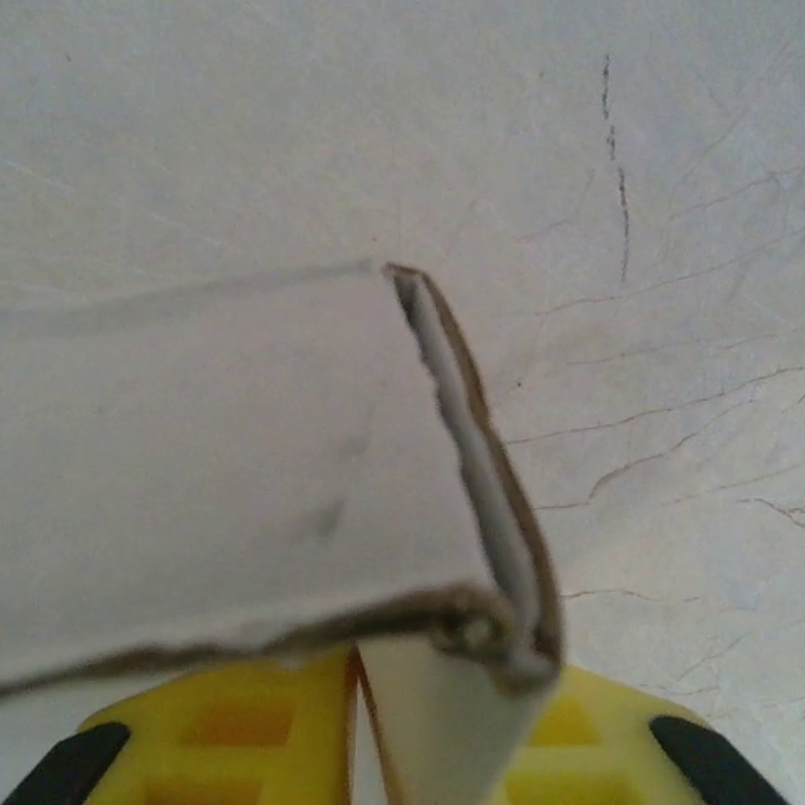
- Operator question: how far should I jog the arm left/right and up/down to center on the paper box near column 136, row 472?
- Left by 4.1cm and up by 1.5cm.
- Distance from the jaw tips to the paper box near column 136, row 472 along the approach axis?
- 2.4cm.
